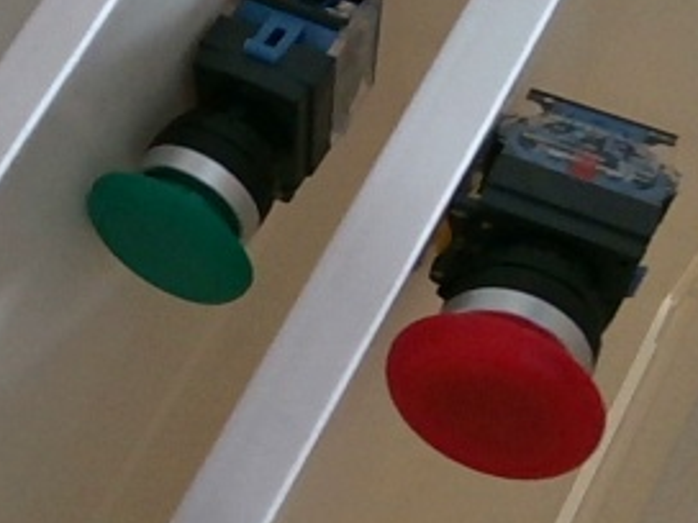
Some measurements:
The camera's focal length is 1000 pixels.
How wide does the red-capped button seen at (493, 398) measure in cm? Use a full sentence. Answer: The physical width of the red-capped button seen at (493, 398) comes out to 3.7 cm.
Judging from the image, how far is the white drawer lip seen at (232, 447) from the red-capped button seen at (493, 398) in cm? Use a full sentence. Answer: Taking depth into account, the white drawer lip seen at (232, 447) and the red-capped button seen at (493, 398) are 6.0 cm apart.
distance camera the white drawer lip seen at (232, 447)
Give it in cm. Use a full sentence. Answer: From where the picture was taken, the white drawer lip seen at (232, 447) is about 14.0 cm away.
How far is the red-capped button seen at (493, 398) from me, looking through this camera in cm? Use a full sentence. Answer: The photo places the red-capped button seen at (493, 398) at a depth of 17.7 cm.
